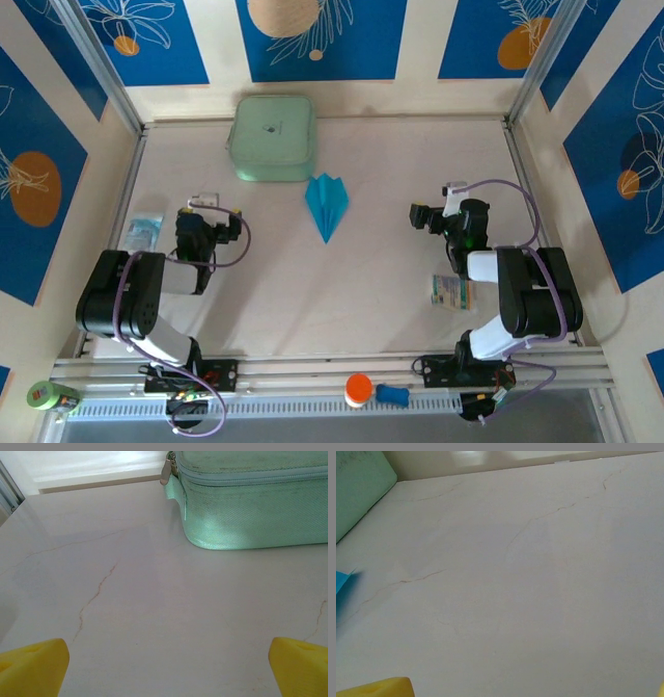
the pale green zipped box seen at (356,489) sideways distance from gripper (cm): 25 to the left
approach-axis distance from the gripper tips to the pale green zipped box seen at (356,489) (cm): 31
